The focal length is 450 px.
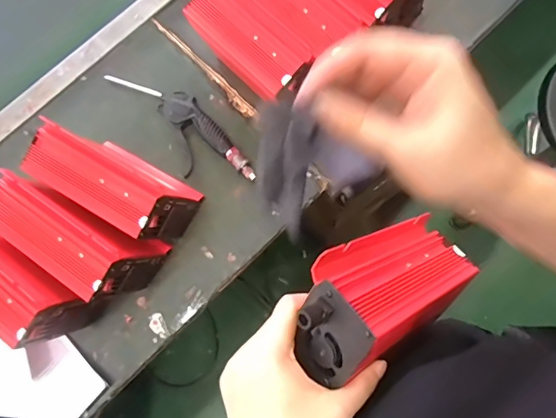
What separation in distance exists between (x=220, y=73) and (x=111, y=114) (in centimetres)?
17.4

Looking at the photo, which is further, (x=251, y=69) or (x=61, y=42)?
(x=61, y=42)

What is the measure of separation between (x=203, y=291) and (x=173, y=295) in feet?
0.138

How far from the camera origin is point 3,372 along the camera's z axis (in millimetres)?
614

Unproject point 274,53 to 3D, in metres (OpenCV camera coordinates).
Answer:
(-0.004, -0.186, 0.539)

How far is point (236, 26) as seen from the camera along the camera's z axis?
546 mm

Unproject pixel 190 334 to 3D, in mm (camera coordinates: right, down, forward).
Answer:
(-253, 363, 1300)

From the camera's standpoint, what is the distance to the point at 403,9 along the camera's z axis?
23.21 inches

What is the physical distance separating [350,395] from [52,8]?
3.609 feet

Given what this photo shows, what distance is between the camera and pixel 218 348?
1.307m

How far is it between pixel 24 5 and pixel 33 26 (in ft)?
0.148

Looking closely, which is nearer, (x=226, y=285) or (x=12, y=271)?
(x=12, y=271)

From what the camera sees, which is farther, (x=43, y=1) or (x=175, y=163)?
(x=43, y=1)

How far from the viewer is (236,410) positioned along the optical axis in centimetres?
34.0

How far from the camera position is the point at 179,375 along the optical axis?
1.292m

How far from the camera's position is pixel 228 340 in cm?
131.1

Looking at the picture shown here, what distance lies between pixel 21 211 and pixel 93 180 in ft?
0.273

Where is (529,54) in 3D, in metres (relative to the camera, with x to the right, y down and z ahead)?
(0.877, -0.537, 1.570)

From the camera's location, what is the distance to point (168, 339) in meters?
0.607

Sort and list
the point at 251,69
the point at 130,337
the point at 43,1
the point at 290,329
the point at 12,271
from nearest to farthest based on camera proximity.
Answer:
the point at 290,329 → the point at 12,271 → the point at 251,69 → the point at 130,337 → the point at 43,1

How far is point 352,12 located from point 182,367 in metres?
1.085

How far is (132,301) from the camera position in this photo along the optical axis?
2.025 ft

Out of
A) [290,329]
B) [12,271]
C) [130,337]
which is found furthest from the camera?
[130,337]
